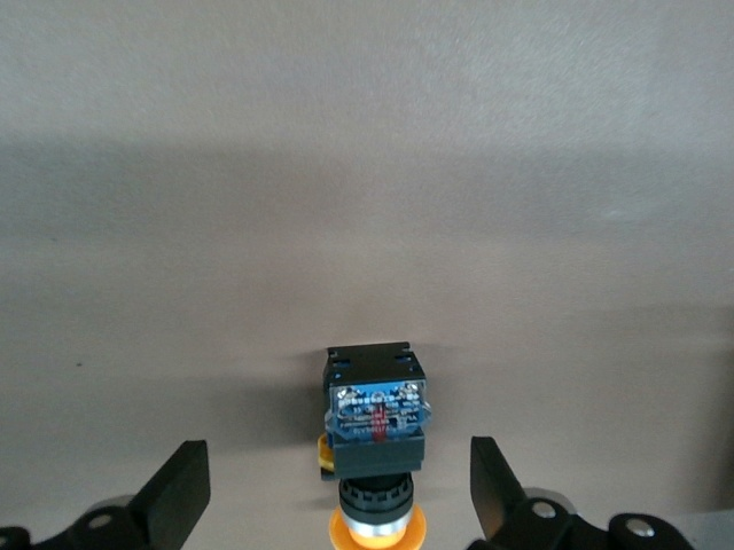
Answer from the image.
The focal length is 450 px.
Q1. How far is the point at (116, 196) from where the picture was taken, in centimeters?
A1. 14 centimeters

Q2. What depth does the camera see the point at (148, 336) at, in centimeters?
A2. 16 centimeters

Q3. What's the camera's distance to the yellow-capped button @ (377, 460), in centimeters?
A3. 16 centimeters

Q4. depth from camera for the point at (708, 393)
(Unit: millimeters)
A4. 203 millimeters

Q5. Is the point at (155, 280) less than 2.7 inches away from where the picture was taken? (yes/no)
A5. No

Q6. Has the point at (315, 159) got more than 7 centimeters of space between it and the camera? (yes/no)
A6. Yes

